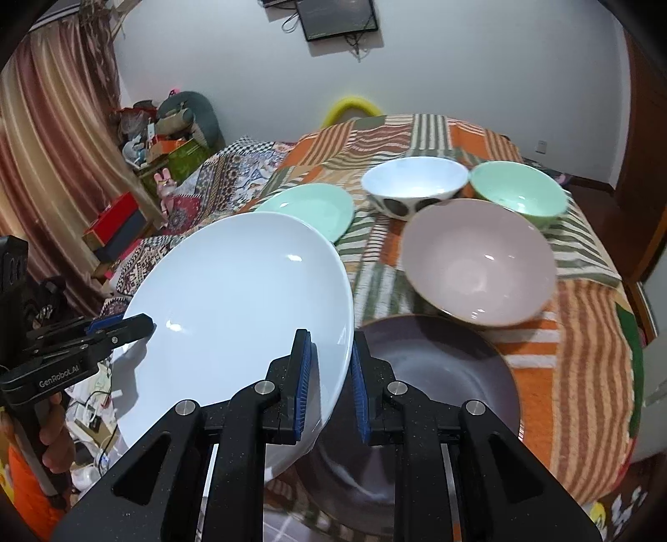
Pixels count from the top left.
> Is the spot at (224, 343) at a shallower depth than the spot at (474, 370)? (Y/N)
Y
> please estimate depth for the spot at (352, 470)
6.2 inches from the camera.
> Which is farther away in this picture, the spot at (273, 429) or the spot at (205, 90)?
The spot at (205, 90) sits farther back.
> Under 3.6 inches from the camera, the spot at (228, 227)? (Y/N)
N
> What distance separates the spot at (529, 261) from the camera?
Around 7.7 inches.
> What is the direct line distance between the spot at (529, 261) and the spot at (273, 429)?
About 10.2 inches.
